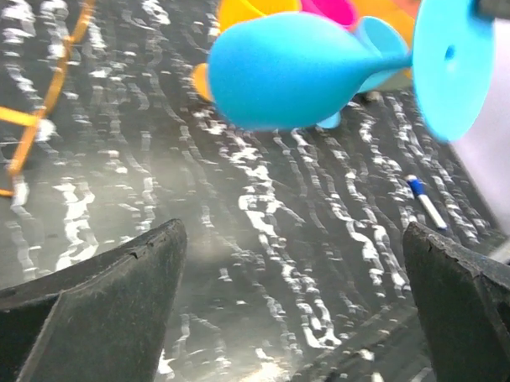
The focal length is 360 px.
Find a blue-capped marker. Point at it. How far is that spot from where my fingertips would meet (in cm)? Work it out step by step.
Where the fingertips would meet: at (293, 227), depth ≈ 14.9 cm
Blue-capped marker: at (416, 185), depth ≈ 65.1 cm
Ahead = object depth - fingertip depth = 65.1 - 14.9 = 50.2 cm
Right of the fingertips ≈ 21.2 cm
Down from the fingertips ≈ -1.6 cm
Straight-line distance = √(ahead² + right² + down²) = √(50.2² + 21.2² + (-1.6)²) = 54.5 cm
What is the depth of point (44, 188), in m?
0.351
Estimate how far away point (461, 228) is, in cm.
68.0
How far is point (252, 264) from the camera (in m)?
0.431
